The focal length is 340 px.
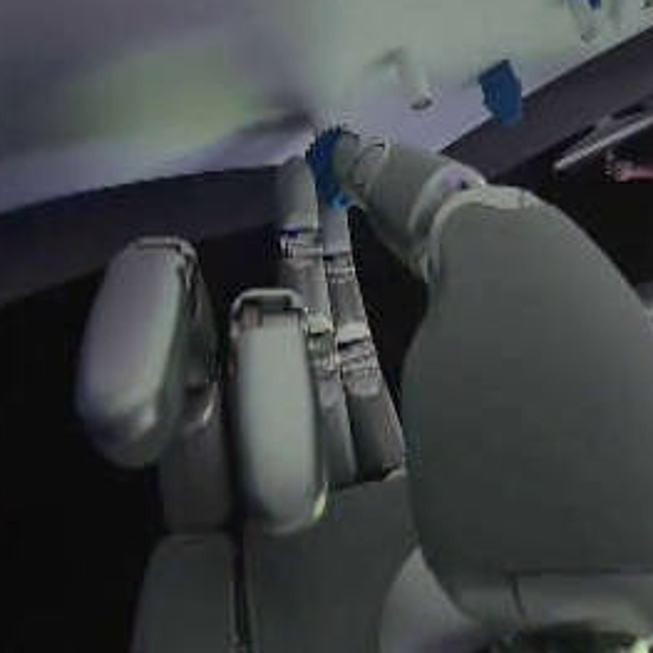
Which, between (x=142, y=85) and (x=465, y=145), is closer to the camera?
(x=142, y=85)

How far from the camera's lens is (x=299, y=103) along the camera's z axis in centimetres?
12.4

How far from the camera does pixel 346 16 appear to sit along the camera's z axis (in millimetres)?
84

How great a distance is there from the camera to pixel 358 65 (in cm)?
11.2

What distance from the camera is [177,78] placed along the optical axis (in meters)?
0.086

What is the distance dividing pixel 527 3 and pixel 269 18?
3.99 inches

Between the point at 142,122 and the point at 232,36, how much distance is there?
0.041m

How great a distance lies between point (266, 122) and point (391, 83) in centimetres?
5.6

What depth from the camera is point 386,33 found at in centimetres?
9.7

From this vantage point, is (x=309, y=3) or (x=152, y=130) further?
(x=152, y=130)

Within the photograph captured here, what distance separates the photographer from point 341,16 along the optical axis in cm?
8.4

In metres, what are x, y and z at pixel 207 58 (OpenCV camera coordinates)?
(-0.037, -0.059, 0.083)

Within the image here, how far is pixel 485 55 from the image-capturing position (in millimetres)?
127

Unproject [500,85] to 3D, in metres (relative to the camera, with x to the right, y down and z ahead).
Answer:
(0.088, -0.103, 0.142)

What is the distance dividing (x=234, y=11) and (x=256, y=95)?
0.039 metres

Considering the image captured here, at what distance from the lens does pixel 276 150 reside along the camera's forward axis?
15.7 cm

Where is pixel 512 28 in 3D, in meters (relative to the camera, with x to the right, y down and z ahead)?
(0.076, -0.105, 0.107)

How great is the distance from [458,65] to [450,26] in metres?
0.037

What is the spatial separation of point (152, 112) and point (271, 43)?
0.043m

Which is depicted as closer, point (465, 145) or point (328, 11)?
point (328, 11)

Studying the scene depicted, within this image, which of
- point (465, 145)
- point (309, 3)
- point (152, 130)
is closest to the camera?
point (309, 3)

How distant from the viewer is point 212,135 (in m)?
0.123

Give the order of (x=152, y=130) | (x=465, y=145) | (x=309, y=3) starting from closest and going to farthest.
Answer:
(x=309, y=3)
(x=152, y=130)
(x=465, y=145)
